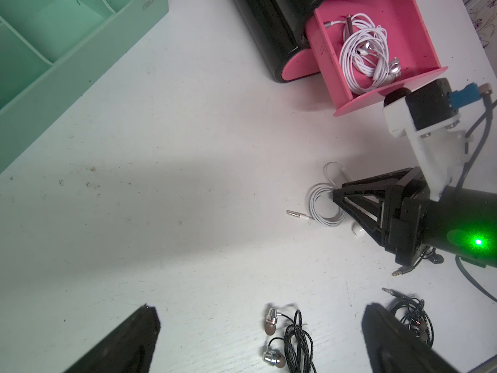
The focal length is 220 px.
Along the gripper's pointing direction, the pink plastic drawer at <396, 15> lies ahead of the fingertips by 11.8 inches.
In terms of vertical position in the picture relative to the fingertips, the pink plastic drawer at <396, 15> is further up.
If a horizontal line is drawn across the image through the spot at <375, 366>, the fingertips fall above it.
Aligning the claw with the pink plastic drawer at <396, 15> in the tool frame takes 7.1 inches right and 6.1 inches up.
